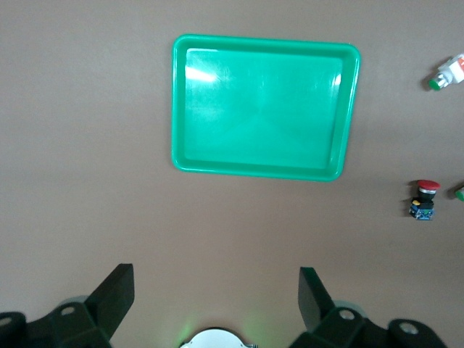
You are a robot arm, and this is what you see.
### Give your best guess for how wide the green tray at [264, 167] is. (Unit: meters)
0.338

